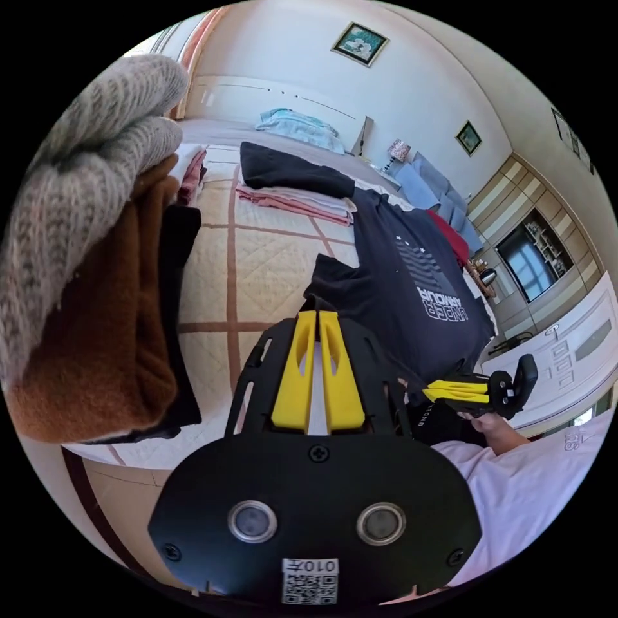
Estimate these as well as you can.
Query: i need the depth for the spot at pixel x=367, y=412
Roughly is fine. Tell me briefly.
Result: The z-distance from the camera to the spot at pixel x=367, y=412 is 0.06 m.
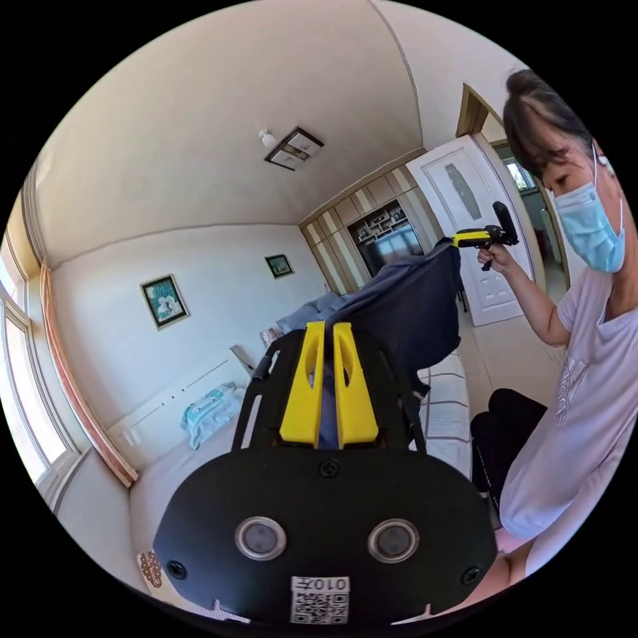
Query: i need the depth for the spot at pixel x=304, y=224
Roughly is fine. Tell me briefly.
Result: The z-distance from the camera to the spot at pixel x=304, y=224 is 4.04 m.
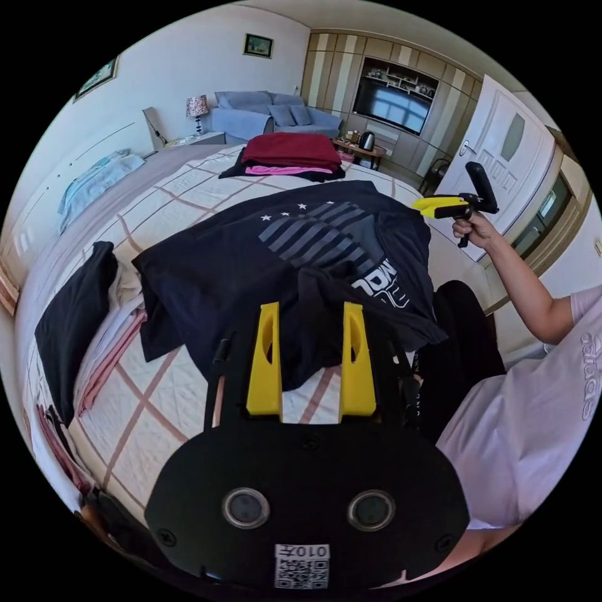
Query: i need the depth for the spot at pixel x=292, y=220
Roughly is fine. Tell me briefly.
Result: The z-distance from the camera to the spot at pixel x=292, y=220 is 0.30 m.
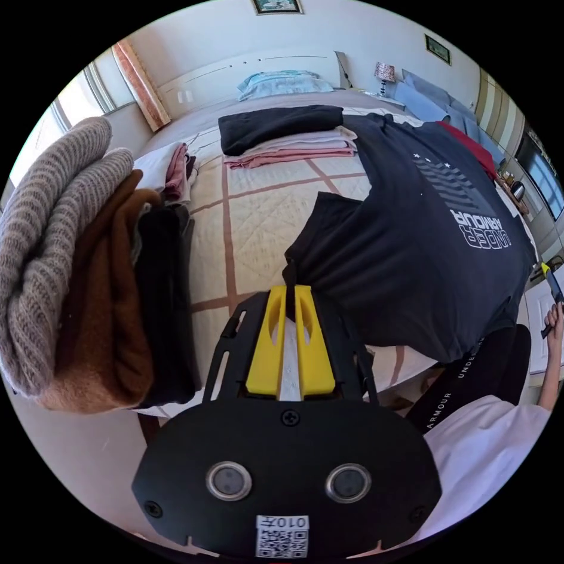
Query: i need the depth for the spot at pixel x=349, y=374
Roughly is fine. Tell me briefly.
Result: The z-distance from the camera to the spot at pixel x=349, y=374 is 0.06 m.
